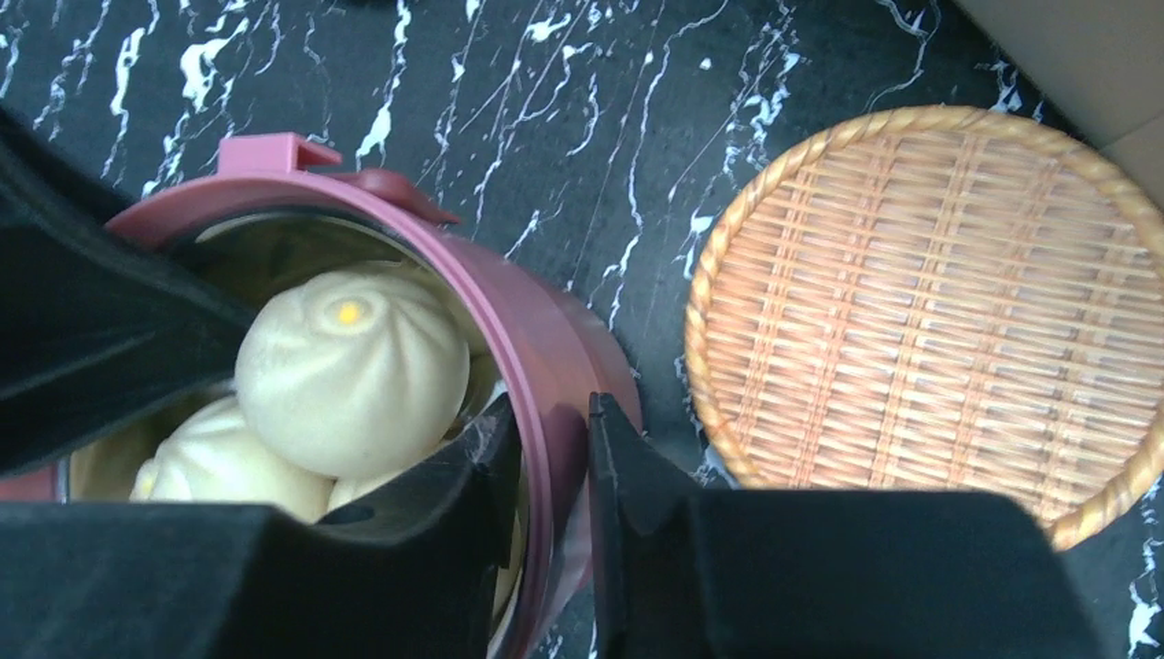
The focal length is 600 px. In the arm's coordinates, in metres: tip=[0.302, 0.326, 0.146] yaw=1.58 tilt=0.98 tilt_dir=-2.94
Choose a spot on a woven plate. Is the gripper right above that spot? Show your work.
Woven plate: at (927, 305)
Going straight down, the gripper lands at: (638, 394)
Offset right in the picture ≈ 0.119 m
Offset up in the picture ≈ 0.036 m
Picture right, in the arm's axes = (cos(yaw), sin(yaw)) = (cos(1.58), sin(1.58)) = (-0.009, 1.000)
Picture up, in the arm's axes = (-sin(yaw), cos(yaw)) = (-1.000, -0.009)
Move = offset right * picture right + offset up * picture up = 0.119 * (-0.009, 1.000) + 0.036 * (-1.000, -0.009) = (-0.037, 0.119) m
Goal = tip + move = (0.302, 0.326) + (-0.037, 0.119) = (0.265, 0.445) m
Distance to move = sqrt((-0.037)^2 + 0.119^2) = 0.125 m
Lined up (within 0.02 m)? 0.125 >= 0.02, so no
